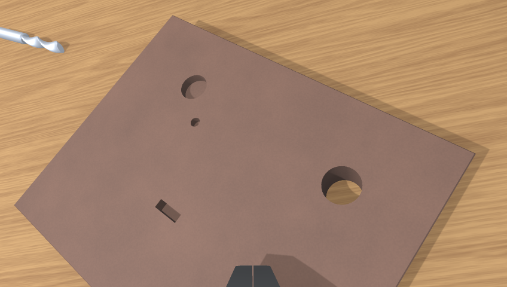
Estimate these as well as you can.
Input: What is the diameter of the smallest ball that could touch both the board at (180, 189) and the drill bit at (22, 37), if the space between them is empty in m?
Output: 0.082 metres
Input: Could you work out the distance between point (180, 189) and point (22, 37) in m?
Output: 0.200 metres
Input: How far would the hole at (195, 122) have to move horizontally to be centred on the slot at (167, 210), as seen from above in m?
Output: 0.048 metres
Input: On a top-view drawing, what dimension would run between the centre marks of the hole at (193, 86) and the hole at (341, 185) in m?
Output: 0.097 metres
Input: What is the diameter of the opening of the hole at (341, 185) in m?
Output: 0.018 metres
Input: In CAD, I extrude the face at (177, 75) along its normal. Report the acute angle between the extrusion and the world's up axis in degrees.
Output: 0 degrees
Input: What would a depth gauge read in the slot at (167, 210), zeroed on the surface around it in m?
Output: 0.007 metres
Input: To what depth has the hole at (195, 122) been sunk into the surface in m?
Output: 0.005 metres
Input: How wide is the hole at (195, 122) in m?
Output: 0.005 metres
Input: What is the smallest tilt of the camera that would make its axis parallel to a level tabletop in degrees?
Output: 61 degrees
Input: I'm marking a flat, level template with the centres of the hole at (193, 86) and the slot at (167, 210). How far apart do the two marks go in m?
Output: 0.069 metres
